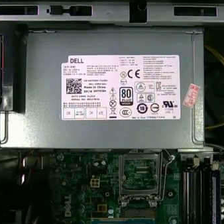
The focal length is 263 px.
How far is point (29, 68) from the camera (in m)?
0.171
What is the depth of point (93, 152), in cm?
31.3
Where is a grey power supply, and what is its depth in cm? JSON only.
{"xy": [108, 88], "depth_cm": 17.1}
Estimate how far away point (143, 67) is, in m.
0.172
